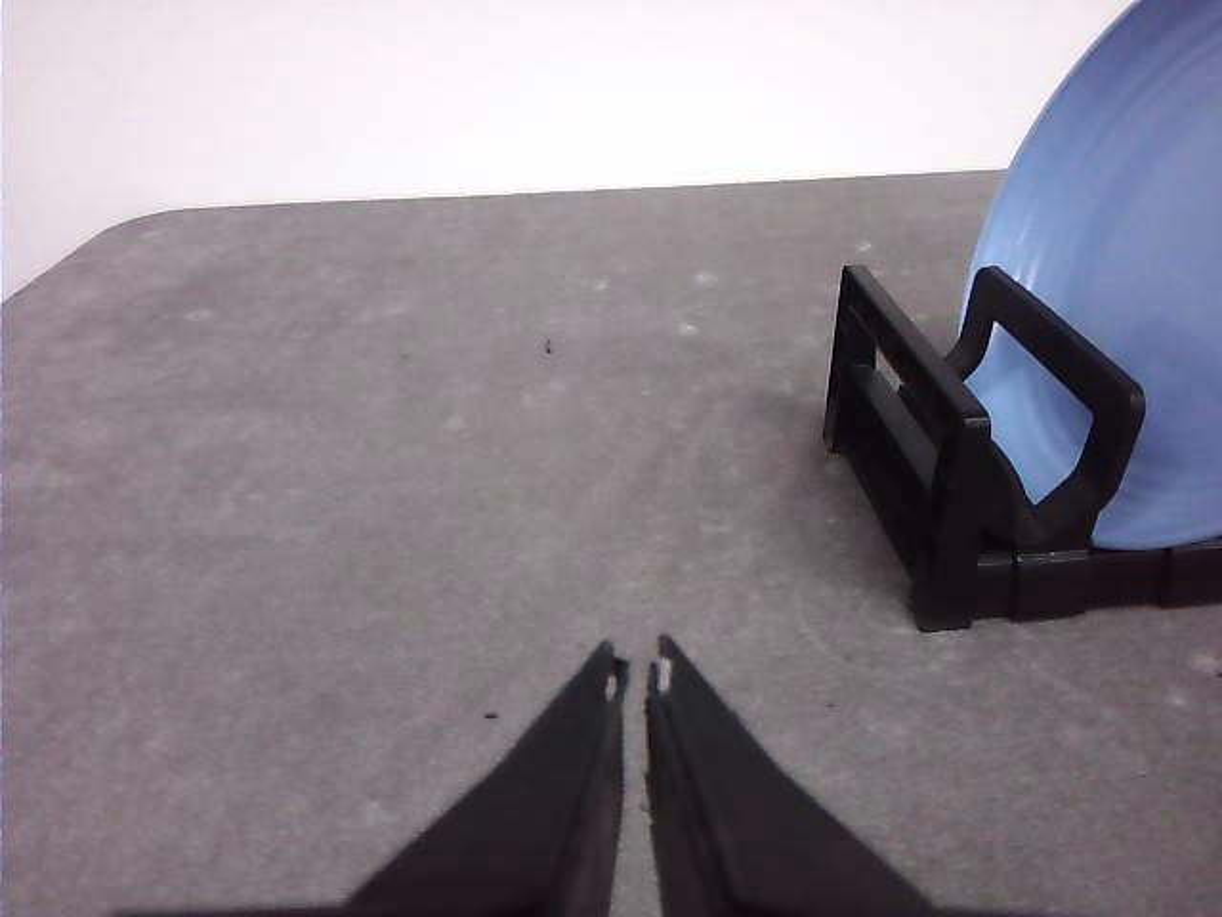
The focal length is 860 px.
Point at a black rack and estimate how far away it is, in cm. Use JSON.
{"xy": [986, 553], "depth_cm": 27.8}
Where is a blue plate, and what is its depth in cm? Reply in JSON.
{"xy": [1104, 218], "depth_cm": 33.9}
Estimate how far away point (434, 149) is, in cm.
67.8
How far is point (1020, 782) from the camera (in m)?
0.234
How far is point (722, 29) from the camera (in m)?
0.638
